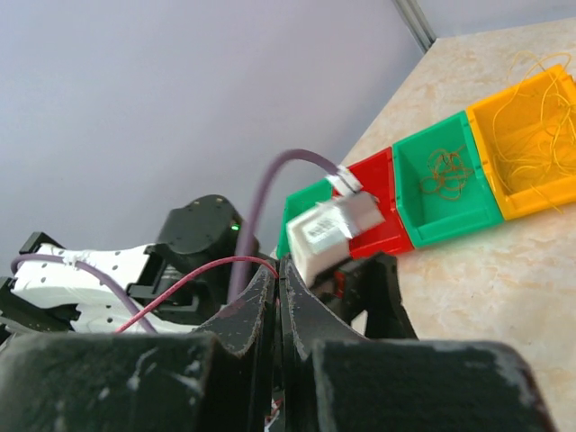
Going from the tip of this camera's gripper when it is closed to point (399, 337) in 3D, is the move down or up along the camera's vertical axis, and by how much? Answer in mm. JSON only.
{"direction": "down", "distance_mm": 72}

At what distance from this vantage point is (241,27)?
27.19 inches

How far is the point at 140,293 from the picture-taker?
0.329 metres

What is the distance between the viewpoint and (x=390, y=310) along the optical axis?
0.903 ft

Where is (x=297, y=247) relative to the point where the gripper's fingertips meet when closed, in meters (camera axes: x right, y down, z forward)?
(0.010, -0.002, 0.074)

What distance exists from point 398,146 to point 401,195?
0.108 meters

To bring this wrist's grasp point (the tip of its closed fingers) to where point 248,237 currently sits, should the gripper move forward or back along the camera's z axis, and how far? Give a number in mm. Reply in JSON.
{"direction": "forward", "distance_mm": 112}

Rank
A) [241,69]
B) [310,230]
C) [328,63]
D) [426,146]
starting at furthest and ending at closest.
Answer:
[328,63] > [241,69] > [426,146] > [310,230]

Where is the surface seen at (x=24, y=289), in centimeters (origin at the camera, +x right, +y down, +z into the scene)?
(-29.0, 7.8, 38.4)

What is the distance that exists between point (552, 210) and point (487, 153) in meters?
0.105

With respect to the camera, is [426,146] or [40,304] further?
[426,146]

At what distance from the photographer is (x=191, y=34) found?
0.657 meters

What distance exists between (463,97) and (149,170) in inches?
24.44

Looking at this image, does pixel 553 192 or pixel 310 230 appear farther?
pixel 553 192

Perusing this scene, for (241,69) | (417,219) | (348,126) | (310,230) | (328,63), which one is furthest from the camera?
(348,126)

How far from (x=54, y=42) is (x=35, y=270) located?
1.324ft

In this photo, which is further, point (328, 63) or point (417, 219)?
point (328, 63)

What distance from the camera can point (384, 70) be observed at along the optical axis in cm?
85.6

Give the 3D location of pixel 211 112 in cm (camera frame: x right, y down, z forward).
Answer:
(-15.6, -21.7, 71.5)

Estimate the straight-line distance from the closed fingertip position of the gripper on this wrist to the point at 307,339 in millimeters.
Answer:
78

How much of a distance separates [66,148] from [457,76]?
76.0cm

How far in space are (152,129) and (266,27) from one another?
12.14 inches

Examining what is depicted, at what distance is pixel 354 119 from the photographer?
0.861 m

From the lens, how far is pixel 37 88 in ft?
1.911

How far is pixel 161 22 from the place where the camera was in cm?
63.1

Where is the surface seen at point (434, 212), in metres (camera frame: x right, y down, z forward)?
(0.230, -0.010, 0.554)

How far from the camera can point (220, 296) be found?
0.924 ft
